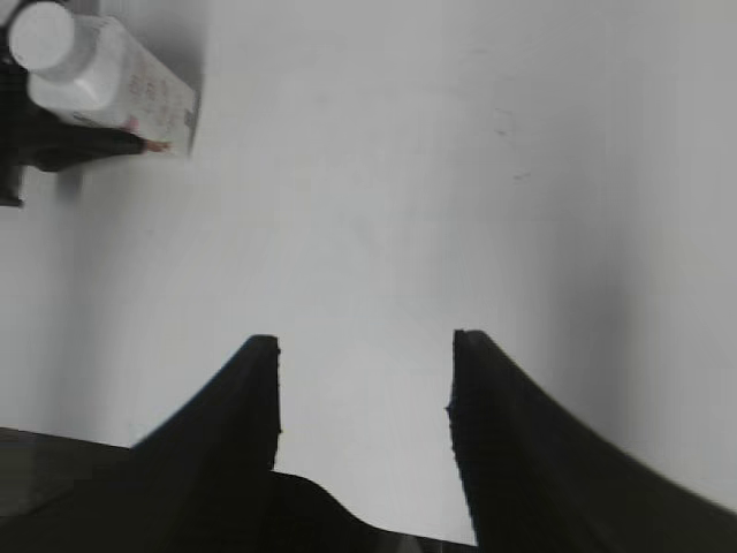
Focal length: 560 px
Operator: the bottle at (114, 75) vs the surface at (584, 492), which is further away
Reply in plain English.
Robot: That would be the bottle at (114, 75).
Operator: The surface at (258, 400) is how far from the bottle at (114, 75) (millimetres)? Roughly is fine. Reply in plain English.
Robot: About 287 mm, straight-line.
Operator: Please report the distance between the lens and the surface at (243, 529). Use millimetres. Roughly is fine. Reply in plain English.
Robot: I'd estimate 93 mm.
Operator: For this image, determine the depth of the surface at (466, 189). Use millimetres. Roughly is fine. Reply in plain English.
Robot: That's 378 mm.
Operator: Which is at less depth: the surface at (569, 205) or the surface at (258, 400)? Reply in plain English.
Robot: The surface at (258, 400) is closer.
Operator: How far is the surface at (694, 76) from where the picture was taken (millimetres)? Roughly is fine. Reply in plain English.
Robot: The surface at (694, 76) sits about 359 mm away.
